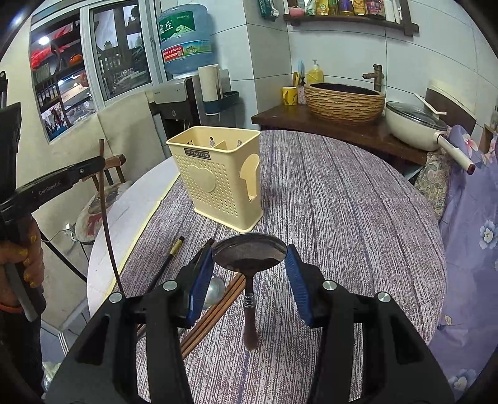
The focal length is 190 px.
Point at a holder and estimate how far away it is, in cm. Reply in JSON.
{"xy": [218, 183], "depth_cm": 27.0}
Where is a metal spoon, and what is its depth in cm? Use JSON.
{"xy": [250, 256], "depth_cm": 11.1}
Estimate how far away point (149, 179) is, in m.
0.501
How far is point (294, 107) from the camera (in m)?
0.922
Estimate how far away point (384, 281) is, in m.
0.208
